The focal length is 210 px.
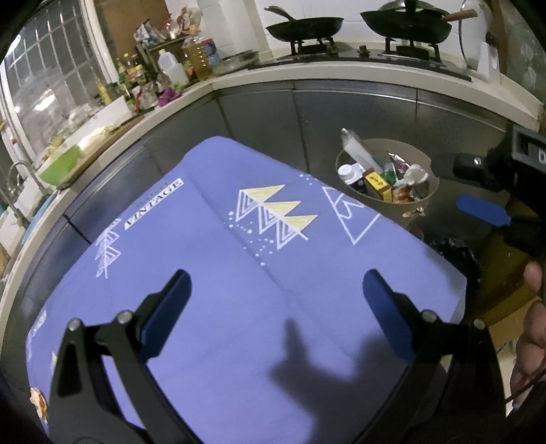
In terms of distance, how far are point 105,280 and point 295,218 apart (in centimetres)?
36.6

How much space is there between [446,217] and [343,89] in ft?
1.709

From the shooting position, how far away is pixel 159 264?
283 millimetres

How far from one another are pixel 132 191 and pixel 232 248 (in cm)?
57.2

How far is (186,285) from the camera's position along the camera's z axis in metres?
0.100

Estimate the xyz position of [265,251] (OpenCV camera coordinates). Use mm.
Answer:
(-14, 43, 262)

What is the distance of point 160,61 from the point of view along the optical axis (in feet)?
2.457

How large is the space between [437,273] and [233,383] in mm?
253

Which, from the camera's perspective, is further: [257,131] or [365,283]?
[257,131]

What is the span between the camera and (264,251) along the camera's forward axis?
262 mm

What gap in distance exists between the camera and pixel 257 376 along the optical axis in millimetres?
167

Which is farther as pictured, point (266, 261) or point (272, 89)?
point (272, 89)

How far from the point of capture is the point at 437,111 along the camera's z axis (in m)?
0.354

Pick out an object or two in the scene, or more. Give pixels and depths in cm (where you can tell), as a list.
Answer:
- green bowl (59, 164)
- blue printed tablecloth (222, 273): 25.5 cm
- beige trash bin (414, 208): 29.8 cm

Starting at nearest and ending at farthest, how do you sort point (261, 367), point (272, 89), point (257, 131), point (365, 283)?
point (365, 283)
point (261, 367)
point (272, 89)
point (257, 131)

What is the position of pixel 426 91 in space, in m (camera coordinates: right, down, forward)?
(0.359, -0.301, 0.338)

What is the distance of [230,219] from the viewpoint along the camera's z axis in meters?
0.309

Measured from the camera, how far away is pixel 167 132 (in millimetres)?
655
